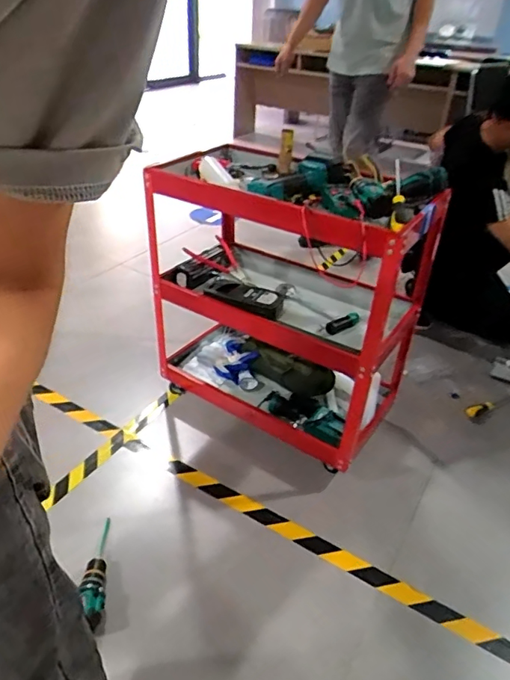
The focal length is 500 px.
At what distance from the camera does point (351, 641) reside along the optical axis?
102.5 cm

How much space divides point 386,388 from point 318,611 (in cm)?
66.6

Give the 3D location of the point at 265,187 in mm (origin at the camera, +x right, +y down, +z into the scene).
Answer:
(23, -350, 1151)

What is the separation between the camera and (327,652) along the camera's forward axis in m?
1.00

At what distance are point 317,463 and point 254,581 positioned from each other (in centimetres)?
33.8

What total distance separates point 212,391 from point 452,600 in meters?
0.82

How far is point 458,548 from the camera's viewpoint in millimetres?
1196

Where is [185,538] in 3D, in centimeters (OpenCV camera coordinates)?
(-16.6, 47.6, 120.6)

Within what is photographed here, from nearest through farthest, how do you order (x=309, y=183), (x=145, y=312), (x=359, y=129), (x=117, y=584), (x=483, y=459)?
1. (x=117, y=584)
2. (x=309, y=183)
3. (x=483, y=459)
4. (x=145, y=312)
5. (x=359, y=129)

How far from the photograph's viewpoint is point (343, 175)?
4.108 feet

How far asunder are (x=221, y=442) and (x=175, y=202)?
177.5cm

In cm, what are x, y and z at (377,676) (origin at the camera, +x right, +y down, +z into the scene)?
(24.1, 66.3, 99.1)

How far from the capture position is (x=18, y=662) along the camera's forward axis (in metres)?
0.47

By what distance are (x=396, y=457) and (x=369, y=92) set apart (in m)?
1.51

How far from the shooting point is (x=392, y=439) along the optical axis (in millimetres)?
1390

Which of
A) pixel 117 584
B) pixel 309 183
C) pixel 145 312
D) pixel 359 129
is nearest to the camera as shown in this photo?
pixel 117 584

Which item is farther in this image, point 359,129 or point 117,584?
point 359,129

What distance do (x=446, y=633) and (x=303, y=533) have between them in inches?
13.86

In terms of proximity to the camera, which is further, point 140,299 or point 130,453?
point 140,299

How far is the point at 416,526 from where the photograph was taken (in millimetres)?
1256

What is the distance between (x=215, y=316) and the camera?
1.34 m

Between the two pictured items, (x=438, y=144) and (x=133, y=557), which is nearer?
(x=133, y=557)

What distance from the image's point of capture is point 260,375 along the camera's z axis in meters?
1.59
